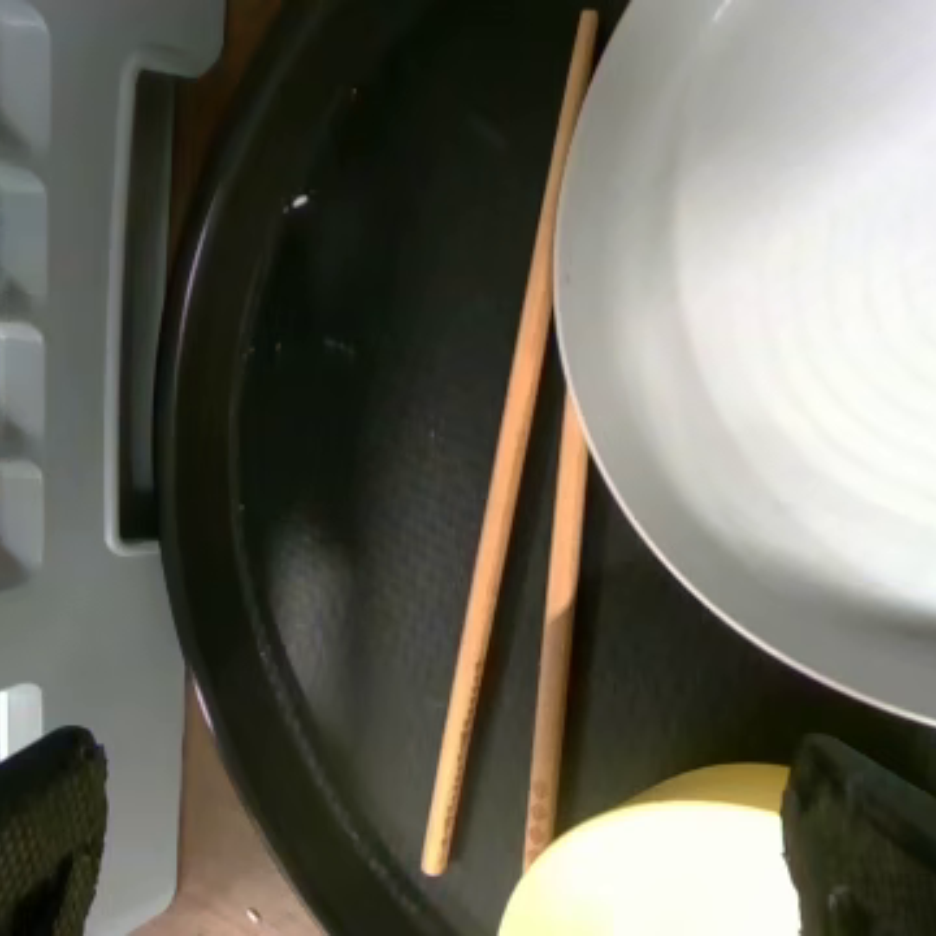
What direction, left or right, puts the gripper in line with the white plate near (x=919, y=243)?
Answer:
Confirmed: right.
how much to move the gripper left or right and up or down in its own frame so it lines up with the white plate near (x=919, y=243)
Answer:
It's 9.9 cm right and 4.1 cm up in the gripper's frame.
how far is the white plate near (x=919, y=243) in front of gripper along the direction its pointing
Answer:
Looks like 10.6 cm.
